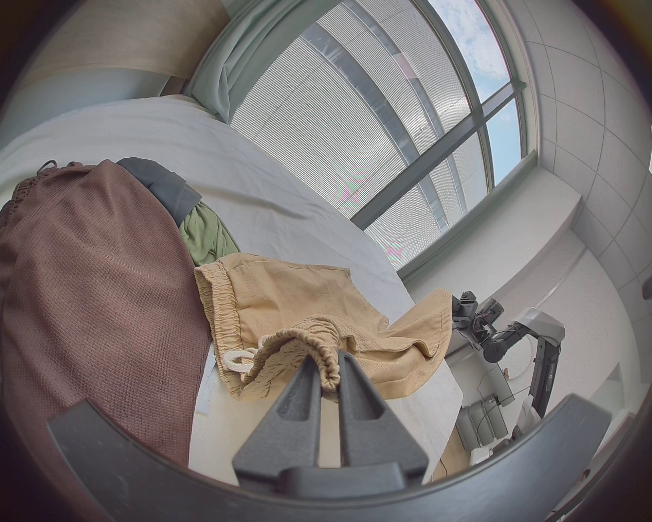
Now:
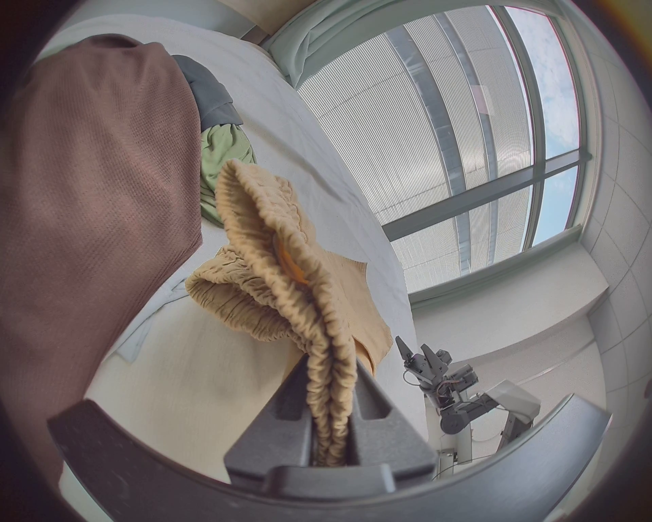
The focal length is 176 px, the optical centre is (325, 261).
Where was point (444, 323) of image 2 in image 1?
[443, 281]
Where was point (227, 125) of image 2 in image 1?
[194, 210]
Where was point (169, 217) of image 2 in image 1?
[190, 306]
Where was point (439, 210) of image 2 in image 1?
[400, 183]
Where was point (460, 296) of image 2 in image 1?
[448, 252]
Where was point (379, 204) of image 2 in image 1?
[343, 195]
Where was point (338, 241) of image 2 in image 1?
[316, 255]
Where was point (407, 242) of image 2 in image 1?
[382, 221]
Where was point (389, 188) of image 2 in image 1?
[347, 180]
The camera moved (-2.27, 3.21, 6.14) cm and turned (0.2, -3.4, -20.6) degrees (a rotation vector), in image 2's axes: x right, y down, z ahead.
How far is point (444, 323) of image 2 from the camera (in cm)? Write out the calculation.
Same point in image 1: (443, 281)
Lens distortion: too large to triangulate
Depth ≈ 171.0 cm
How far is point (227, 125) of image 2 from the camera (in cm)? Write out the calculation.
Same point in image 1: (194, 210)
Lens distortion: too large to triangulate
Depth ≈ 16.4 cm
